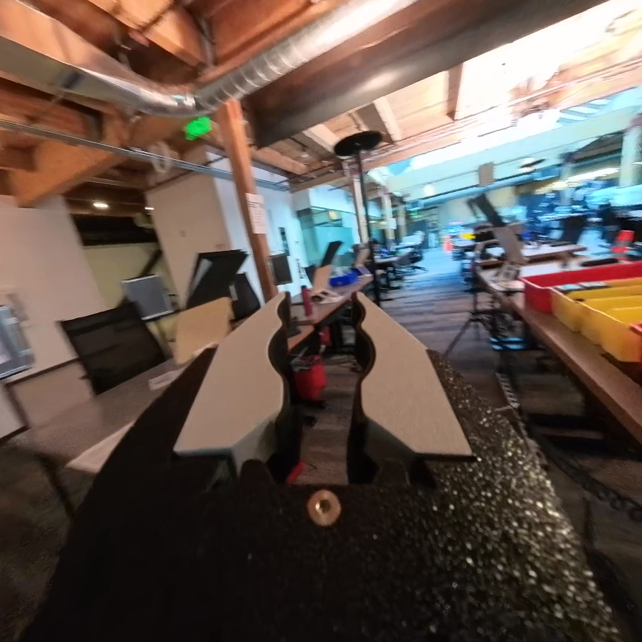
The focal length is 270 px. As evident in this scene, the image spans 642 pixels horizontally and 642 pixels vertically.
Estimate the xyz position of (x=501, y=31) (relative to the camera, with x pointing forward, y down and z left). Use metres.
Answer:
(2.054, -2.207, -1.376)

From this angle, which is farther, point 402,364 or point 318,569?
point 402,364

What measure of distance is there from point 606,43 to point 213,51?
6036 millimetres

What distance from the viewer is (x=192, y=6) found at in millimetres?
2422

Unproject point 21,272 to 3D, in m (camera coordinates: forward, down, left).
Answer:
(4.613, -0.827, 5.122)

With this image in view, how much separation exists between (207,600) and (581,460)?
181.8 cm

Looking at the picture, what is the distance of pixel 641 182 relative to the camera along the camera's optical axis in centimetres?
457.7

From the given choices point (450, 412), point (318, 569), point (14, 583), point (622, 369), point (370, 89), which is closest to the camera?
point (318, 569)

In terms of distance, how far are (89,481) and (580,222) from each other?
438.9 centimetres

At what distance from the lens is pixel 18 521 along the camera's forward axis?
5.141ft

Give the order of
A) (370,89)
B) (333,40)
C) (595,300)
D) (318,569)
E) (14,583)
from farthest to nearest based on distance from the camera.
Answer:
(370,89), (333,40), (14,583), (595,300), (318,569)

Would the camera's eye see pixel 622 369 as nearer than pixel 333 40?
Yes

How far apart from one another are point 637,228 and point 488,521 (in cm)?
576.8

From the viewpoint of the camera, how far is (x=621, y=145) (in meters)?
4.766

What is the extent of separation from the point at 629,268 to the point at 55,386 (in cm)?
596.4

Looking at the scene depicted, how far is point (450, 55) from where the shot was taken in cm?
223.4

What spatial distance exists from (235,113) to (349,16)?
145.5cm

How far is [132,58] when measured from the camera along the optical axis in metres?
2.788

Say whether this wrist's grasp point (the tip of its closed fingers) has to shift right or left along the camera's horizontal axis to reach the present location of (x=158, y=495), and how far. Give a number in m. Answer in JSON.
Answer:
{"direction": "left", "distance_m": 0.033}

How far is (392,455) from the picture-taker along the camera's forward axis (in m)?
0.067

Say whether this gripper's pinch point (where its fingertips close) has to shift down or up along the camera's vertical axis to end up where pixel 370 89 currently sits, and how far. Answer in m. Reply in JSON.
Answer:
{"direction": "up", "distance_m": 2.144}

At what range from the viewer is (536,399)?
1.691 meters

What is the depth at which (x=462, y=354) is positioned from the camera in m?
2.463

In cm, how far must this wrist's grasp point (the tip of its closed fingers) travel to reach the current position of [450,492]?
11.2

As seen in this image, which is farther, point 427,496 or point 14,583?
point 14,583

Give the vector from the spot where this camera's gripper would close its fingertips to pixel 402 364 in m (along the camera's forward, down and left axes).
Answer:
(-0.065, 0.029, -0.026)

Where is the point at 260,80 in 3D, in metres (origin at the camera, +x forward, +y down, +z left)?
(2.299, -2.057, 0.512)
